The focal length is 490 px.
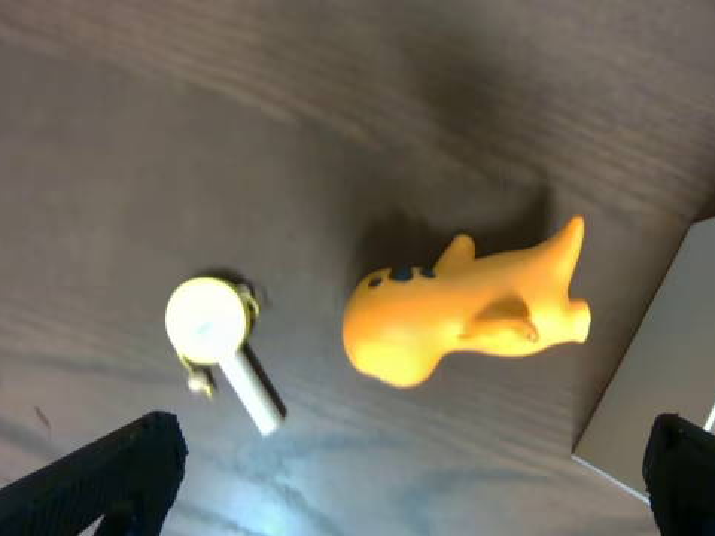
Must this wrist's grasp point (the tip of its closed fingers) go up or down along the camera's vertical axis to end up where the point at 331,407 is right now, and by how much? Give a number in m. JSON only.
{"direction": "down", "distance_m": 0.054}

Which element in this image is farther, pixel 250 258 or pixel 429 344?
pixel 250 258

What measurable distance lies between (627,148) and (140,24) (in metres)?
0.347

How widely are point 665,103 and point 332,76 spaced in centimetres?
24.3

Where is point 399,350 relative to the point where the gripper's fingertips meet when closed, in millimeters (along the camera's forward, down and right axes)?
(158, 9, 14)

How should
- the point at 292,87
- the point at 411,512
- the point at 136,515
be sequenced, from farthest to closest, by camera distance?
1. the point at 292,87
2. the point at 411,512
3. the point at 136,515

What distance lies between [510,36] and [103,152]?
28.8cm

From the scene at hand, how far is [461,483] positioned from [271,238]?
19.8 centimetres

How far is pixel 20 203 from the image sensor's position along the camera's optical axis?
32.2 cm

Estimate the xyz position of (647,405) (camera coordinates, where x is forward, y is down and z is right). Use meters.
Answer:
(0.261, 0.080, 0.167)

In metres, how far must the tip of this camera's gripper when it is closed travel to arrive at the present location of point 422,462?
0.230

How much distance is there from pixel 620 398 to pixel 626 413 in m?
0.016

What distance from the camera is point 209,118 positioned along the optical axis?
1.082 feet

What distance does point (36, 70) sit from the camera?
1.093 ft

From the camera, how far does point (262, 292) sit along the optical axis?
0.316 m

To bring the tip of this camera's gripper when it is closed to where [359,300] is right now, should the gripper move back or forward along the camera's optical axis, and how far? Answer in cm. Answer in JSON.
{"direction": "forward", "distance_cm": 16.7}

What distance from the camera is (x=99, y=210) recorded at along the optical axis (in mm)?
322

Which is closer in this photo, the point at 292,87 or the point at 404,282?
the point at 404,282

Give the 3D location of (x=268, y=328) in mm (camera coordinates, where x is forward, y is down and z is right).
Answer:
(313, 38, -55)

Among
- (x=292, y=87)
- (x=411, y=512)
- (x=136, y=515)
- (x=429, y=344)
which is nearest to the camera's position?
(x=136, y=515)

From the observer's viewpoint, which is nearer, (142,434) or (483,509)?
(142,434)

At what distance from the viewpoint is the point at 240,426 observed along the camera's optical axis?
306mm

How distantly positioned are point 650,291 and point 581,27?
0.199 metres

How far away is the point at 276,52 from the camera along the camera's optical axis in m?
0.336

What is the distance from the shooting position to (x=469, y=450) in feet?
0.999

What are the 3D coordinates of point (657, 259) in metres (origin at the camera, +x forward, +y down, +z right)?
(0.319, -0.006, 0.211)

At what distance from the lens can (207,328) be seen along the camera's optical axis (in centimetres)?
29.9
